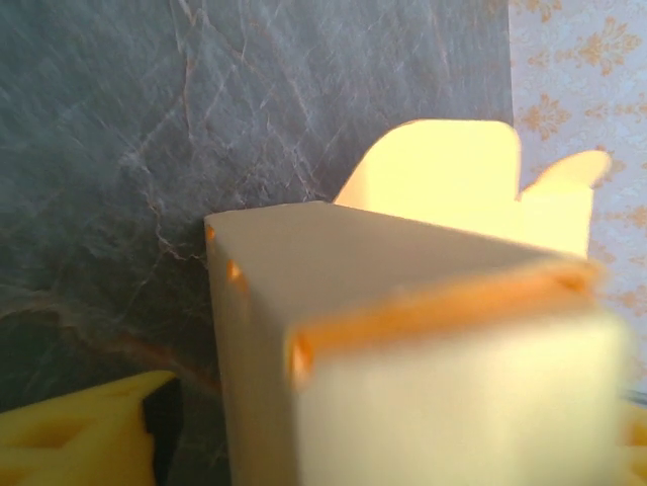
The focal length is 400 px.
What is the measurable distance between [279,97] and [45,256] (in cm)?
9.6

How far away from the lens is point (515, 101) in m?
0.510

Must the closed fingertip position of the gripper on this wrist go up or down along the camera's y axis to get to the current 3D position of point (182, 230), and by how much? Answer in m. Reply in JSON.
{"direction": "up", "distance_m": 0.038}

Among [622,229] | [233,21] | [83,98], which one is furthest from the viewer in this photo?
[622,229]

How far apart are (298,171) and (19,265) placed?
3.97 inches

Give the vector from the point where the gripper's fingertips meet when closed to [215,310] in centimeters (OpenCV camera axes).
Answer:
(-3.4, -1.4, 2.7)

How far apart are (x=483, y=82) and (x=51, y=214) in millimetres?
397

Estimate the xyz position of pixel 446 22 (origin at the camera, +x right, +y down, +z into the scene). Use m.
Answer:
(0.088, -0.161, 0.291)

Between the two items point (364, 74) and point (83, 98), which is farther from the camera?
point (364, 74)

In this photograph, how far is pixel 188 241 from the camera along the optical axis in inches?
4.80

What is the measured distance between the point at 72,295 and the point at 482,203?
0.155 metres

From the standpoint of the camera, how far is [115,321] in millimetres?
105

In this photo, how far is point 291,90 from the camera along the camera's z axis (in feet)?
0.512

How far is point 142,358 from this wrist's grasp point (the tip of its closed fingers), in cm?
5.6

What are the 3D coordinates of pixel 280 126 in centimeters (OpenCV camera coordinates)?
(-1.8, -4.4, 15.3)

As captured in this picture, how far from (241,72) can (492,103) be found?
36.3 centimetres

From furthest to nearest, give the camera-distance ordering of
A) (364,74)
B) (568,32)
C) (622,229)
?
(622,229) > (568,32) > (364,74)

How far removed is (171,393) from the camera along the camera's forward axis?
98mm

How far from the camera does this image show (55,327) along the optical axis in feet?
0.305

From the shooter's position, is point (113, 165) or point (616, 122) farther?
point (616, 122)

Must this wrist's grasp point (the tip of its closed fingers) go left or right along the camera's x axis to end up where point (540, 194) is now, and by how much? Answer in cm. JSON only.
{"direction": "right", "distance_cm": 9.9}

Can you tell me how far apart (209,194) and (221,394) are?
68 mm

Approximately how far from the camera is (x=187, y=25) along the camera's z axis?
0.116 m

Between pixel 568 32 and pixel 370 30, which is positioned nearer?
pixel 370 30

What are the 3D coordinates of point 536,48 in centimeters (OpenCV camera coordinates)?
(24.9, -22.8, 46.7)

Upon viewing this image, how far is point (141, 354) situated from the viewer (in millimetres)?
111

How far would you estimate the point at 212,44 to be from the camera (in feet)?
0.407
